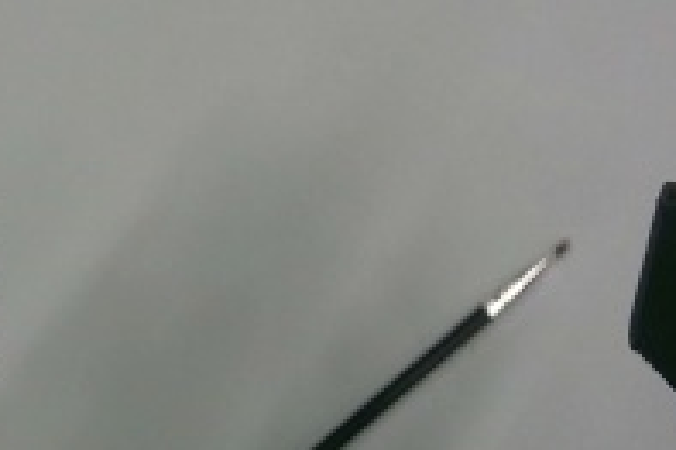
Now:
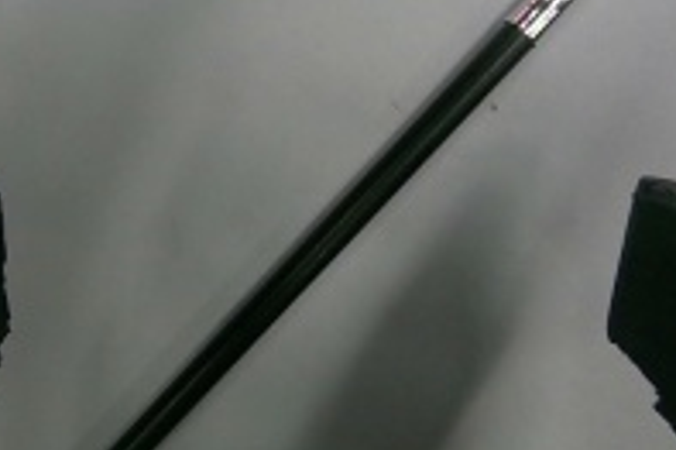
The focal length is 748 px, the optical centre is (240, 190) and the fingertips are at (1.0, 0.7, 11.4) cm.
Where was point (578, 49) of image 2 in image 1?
[516, 326]
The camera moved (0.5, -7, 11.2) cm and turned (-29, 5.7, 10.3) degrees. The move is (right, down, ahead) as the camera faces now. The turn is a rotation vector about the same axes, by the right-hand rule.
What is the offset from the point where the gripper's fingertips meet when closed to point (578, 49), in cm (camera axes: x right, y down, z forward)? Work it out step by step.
Match in image 1: (516, 326)
Lens distortion: small
With the camera's turn undone = (516, 326) rotated by (29, -5.7, -10.3) degrees = (430, -107)
Shift in y = -107 - 49 = -156 px
Pixels from centre = -107 - 190 = -297 px
Depth = (focal length * move down - pixels from centre * move ahead) / shift = (748 * (-7) - (-297) * 11.2) / (-156) = (-5236 - (-3326.4)) / (-156) = -1909.6 / (-156) = 12.2 cm
Right of the camera = (x - centre x) * depth / focal length = (578 - 240) * 12.2 / 748 = 5.5 cm
Down from the camera = (y - centre y) * depth / focal length = (49 - 190) * 12.2 / 748 = -2.3 cm
Offset = (right, down, depth) - fingertips = (5.5, -2.3, 12.2) - (1.0, 0.7, 11.4) = (4.5, -3.0, 0.8) cm
Between the fingers? no
